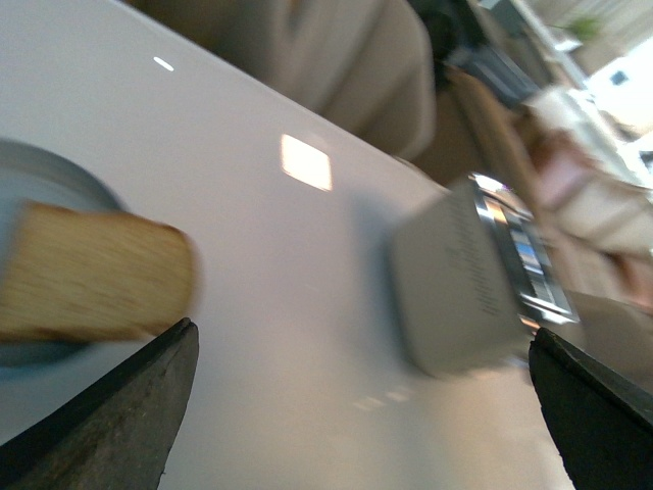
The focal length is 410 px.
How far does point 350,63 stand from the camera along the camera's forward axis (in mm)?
875

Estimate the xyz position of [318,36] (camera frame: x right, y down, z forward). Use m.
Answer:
(-0.014, -0.403, 0.761)

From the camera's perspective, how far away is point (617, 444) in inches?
2.89

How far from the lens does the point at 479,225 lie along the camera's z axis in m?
0.49

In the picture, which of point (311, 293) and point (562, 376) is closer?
point (562, 376)

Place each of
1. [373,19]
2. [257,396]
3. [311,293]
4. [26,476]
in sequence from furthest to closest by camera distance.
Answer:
[373,19] → [311,293] → [257,396] → [26,476]

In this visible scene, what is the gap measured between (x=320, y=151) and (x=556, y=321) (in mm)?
431

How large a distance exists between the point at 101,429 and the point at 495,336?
44.6 centimetres

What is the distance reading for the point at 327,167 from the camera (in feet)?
2.20

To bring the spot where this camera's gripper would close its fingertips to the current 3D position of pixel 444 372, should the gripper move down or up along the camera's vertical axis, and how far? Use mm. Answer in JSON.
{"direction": "down", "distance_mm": 133}

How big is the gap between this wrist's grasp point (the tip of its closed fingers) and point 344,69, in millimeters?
878

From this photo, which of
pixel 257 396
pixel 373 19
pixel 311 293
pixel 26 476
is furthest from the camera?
pixel 373 19

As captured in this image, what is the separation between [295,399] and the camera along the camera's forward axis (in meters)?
0.42

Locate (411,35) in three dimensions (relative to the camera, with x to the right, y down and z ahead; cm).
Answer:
(18.5, -46.7, 87.6)

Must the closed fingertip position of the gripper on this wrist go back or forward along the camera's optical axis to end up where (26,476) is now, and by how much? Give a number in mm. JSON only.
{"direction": "back", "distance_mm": 46}

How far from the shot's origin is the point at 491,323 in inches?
17.78

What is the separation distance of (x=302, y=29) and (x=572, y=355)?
30.00 inches

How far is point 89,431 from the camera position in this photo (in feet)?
0.21

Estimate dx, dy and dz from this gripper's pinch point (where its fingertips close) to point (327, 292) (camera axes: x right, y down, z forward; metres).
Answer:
(-0.008, 0.032, 0.424)

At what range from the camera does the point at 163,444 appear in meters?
0.09

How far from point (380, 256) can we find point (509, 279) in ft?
0.74

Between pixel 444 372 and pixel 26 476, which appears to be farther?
pixel 444 372

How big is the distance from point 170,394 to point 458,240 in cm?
47.8

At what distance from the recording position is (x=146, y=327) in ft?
0.85

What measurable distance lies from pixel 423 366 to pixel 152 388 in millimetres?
499

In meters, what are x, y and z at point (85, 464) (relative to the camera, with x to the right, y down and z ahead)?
(-0.036, 0.032, 0.061)

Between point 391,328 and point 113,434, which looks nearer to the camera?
point 113,434
